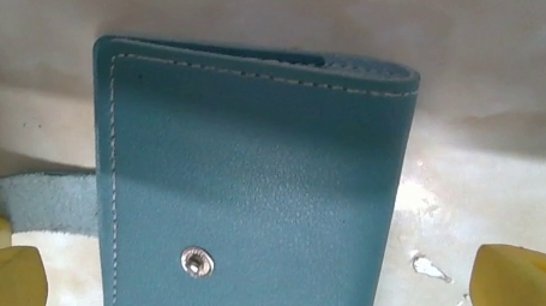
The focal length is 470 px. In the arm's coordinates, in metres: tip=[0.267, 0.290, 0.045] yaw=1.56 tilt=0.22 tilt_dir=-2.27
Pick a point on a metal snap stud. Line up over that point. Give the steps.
Metal snap stud: at (198, 264)
Going straight down, the gripper lands at: (271, 219)
Error right in the image ≈ -0.019 m
Error up in the image ≈ -0.015 m
Image right, in the arm's axes = (cos(yaw), sin(yaw)) = (cos(1.56), sin(1.56)) = (0.011, 1.000)
Image up, in the arm's axes = (-sin(yaw), cos(yaw)) = (-1.000, 0.011)
Move = error right × image right + error up × image up = -0.019 × (0.011, 1.000) + (-0.015) × (-1.000, 0.011) = (0.015, -0.019) m
New position = tip + move = (0.267, 0.290) + (0.015, -0.019) = (0.282, 0.271) m
Distance to move = √(0.015² + (-0.019)²) = 0.024 m
Already lined up (within 0.02 m)? 0.024 ≥ 0.02, so no
